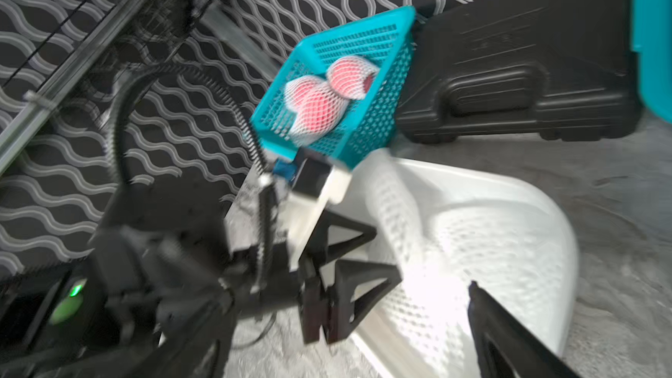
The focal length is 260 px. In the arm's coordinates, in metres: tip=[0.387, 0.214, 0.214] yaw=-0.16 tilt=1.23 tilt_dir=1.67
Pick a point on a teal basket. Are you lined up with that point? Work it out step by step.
Teal basket: at (376, 38)
Where the gripper would land, going straight down: (471, 343)
Gap right in the image: about -0.040 m
Gap up in the image: about 0.412 m
Image right, in the arm's axes = (cos(yaw), sin(yaw)) = (cos(-0.16), sin(-0.16)) = (0.987, -0.159)
Image up, in the arm's axes = (-sin(yaw), cos(yaw)) = (0.159, 0.987)
Move = gap right * image right + gap up * image up = -0.040 * (0.987, -0.159) + 0.412 * (0.159, 0.987) = (0.026, 0.413) m
New position = tip + move = (0.387, 0.214) + (0.026, 0.413) = (0.413, 0.627) m
Distance to move = sqrt(0.026^2 + 0.413^2) = 0.414 m
Lined up (within 0.02 m)? 0.414 >= 0.02, so no
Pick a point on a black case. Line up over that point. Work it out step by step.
Black case: at (524, 62)
Where the gripper would land, going straight down: (471, 343)
Gap right in the image: about 0.115 m
Gap up in the image: about 0.212 m
Image right, in the arm's axes = (cos(yaw), sin(yaw)) = (cos(-0.16), sin(-0.16)) = (0.987, -0.159)
Image up, in the arm's axes = (-sin(yaw), cos(yaw)) = (0.159, 0.987)
Move = gap right * image right + gap up * image up = 0.115 * (0.987, -0.159) + 0.212 * (0.159, 0.987) = (0.147, 0.191) m
New position = tip + move = (0.387, 0.214) + (0.147, 0.191) = (0.534, 0.405) m
Distance to move = sqrt(0.147^2 + 0.191^2) = 0.241 m
Already lined up (within 0.02 m)? 0.241 >= 0.02, so no
